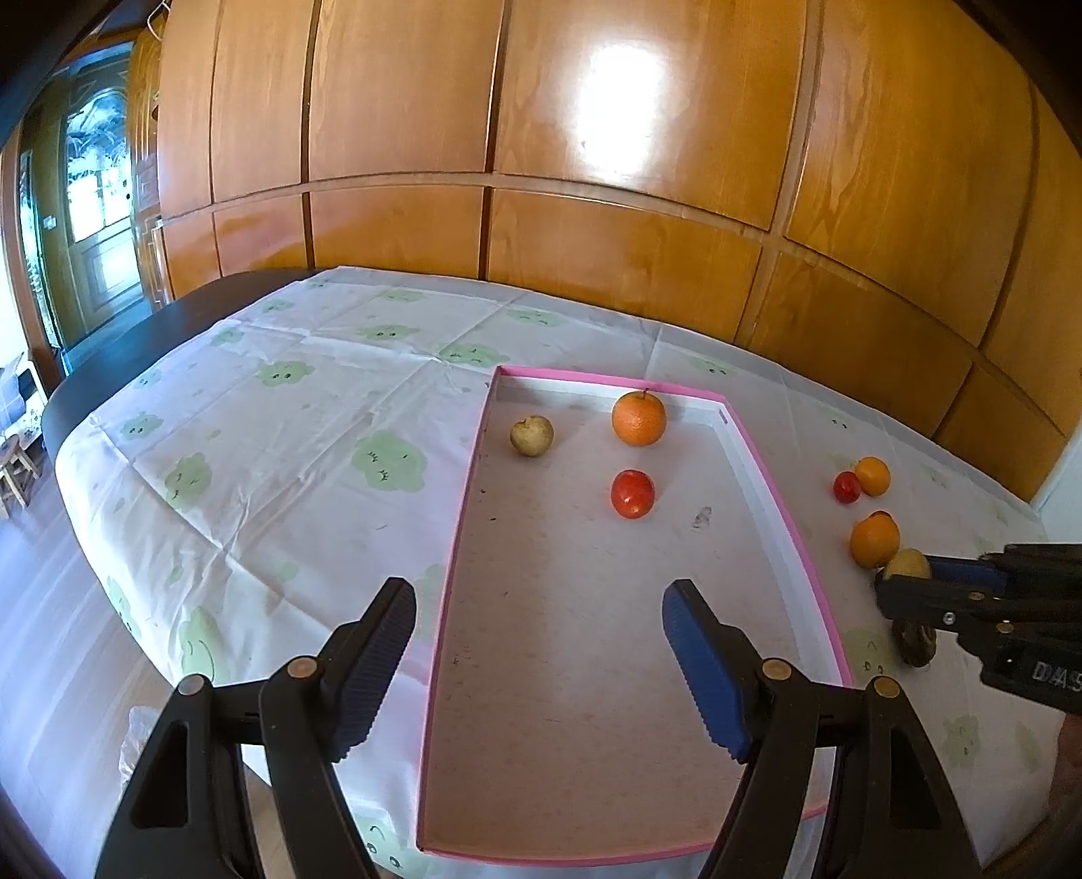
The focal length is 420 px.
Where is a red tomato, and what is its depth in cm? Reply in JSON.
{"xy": [633, 494], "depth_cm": 22.8}
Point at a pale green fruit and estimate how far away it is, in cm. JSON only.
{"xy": [531, 435], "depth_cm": 25.7}
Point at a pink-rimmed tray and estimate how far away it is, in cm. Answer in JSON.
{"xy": [676, 564], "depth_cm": 21.9}
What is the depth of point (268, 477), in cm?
23.8
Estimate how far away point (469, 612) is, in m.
0.186
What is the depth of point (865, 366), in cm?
43.2
